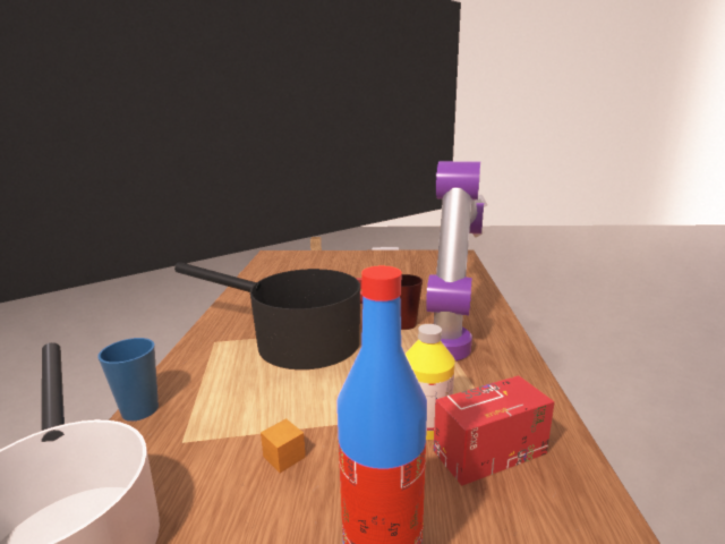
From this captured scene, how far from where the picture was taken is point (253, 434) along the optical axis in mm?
615

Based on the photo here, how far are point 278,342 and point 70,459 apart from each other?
32.7 cm

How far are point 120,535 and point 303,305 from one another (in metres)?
0.562

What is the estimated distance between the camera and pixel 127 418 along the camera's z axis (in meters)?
0.645

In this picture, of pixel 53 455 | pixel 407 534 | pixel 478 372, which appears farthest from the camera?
pixel 478 372

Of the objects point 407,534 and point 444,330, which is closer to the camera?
point 407,534

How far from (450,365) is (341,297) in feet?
1.219

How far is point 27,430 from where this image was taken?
1946 millimetres

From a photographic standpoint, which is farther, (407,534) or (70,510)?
(70,510)

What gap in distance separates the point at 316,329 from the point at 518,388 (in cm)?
32.9

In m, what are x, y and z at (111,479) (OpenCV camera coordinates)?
(-0.294, 0.244, 0.524)

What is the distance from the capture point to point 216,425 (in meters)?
0.634

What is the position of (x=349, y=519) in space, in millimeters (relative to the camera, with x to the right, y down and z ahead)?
(-11, 216, 390)

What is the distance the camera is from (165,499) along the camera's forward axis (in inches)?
20.25

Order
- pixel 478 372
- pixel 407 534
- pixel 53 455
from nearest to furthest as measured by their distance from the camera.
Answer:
pixel 407 534
pixel 53 455
pixel 478 372

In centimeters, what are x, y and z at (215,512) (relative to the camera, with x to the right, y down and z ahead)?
(-16.3, 26.7, 49.6)

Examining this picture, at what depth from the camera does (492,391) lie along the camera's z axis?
564mm

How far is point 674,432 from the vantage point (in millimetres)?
1861

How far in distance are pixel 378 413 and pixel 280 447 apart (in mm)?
248

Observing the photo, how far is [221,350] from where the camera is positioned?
0.834 m

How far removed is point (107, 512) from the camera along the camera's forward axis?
387 millimetres

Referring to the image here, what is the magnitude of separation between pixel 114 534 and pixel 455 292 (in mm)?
553

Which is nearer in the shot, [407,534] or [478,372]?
[407,534]
